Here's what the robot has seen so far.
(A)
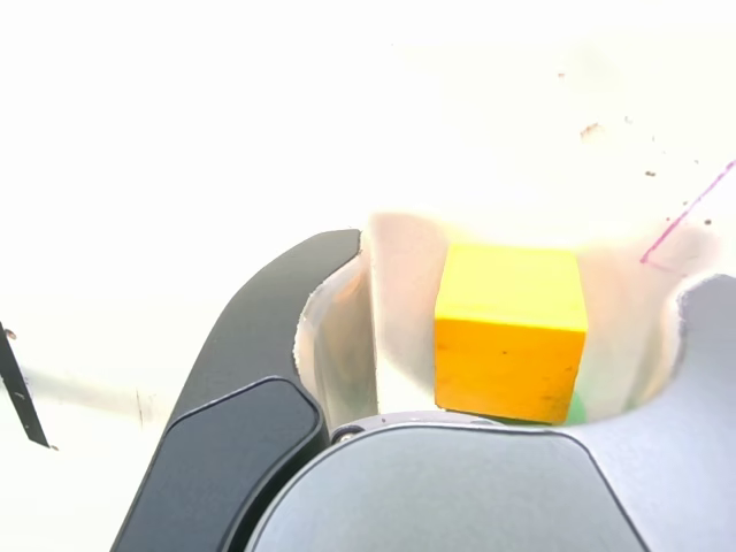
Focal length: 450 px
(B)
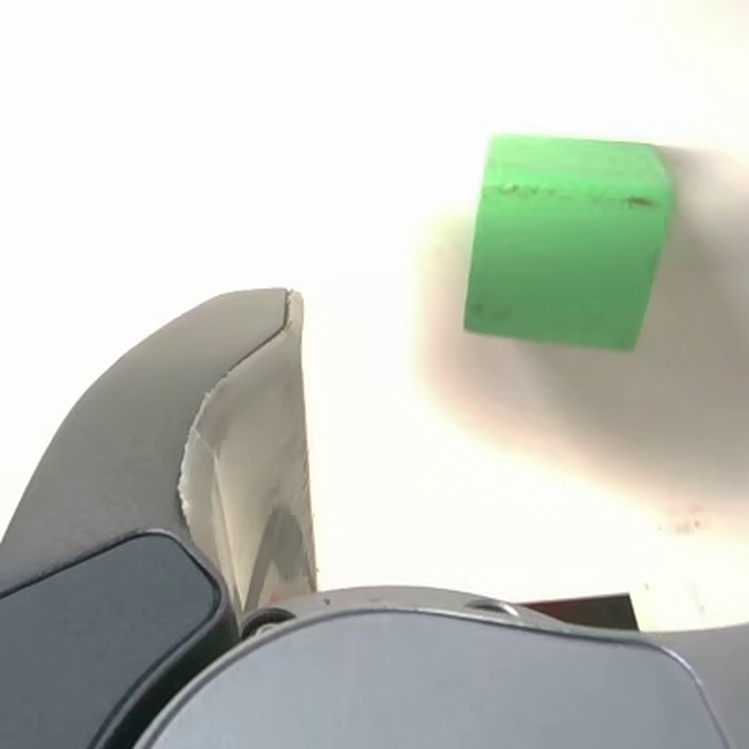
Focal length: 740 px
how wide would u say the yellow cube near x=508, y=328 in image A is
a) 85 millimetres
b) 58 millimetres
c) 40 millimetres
c) 40 millimetres
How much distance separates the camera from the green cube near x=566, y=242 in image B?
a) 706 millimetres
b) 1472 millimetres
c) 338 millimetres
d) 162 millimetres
d) 162 millimetres
